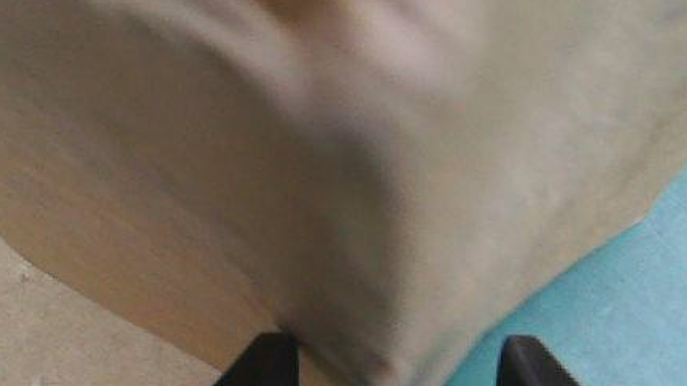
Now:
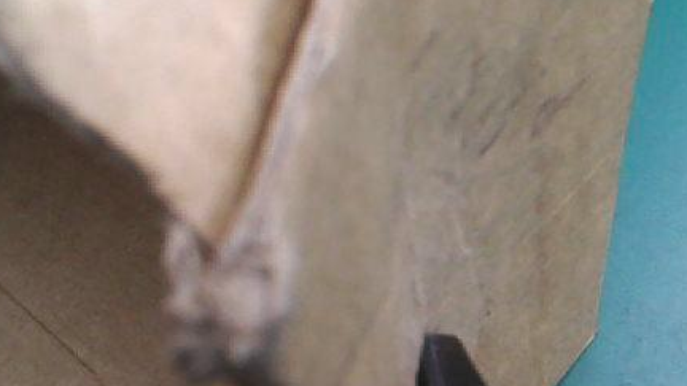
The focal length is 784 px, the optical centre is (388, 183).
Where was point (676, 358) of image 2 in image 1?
out of view
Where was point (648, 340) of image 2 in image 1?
out of view
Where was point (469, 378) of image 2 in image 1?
on the gripper
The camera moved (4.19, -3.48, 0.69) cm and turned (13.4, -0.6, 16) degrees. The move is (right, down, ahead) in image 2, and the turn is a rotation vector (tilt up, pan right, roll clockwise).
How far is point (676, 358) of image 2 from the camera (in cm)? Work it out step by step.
Match in image 1: out of view, so can't triangulate
Estimated depth ≈ 21.4 cm
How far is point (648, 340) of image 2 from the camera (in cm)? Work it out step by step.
Match in image 1: out of view, so can't triangulate
Estimated depth ≈ 21.8 cm
